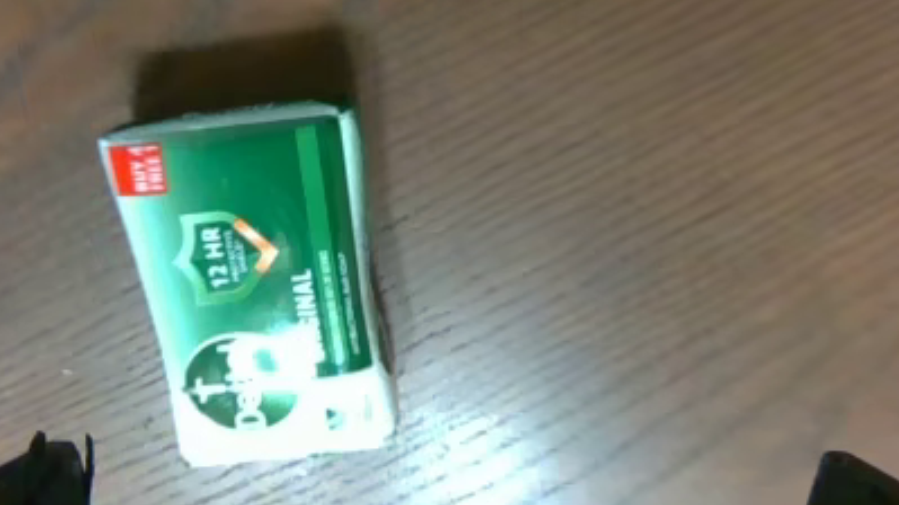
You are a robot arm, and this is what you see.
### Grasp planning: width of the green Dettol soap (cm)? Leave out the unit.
5.2

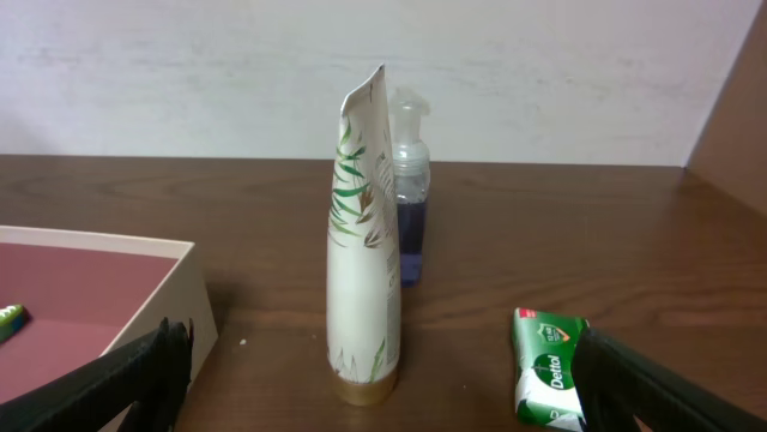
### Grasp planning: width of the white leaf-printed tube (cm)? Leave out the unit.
3.7

